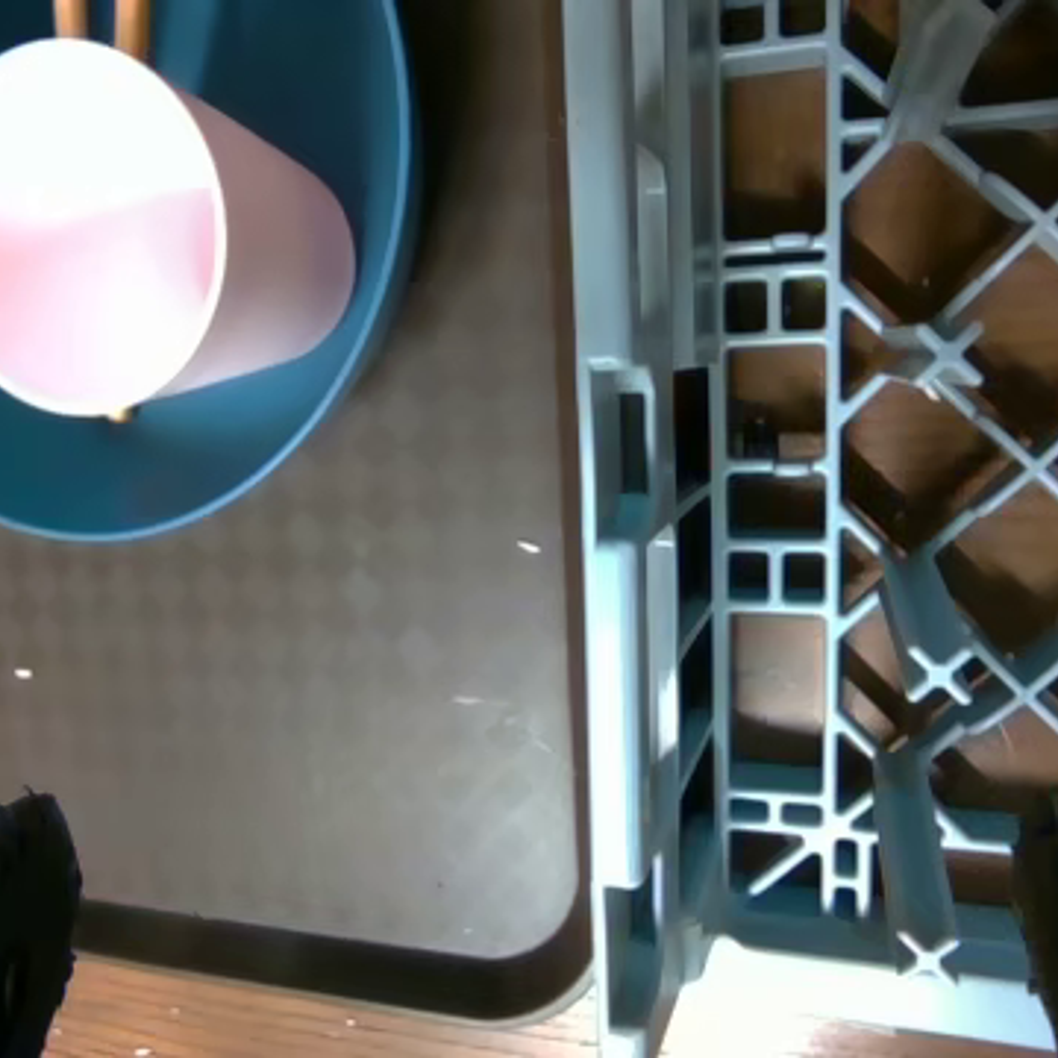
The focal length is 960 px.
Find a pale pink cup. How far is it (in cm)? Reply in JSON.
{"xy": [136, 245], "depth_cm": 24.9}
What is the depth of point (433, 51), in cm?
25.7
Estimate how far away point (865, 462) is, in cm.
24.5
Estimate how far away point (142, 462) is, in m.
0.29
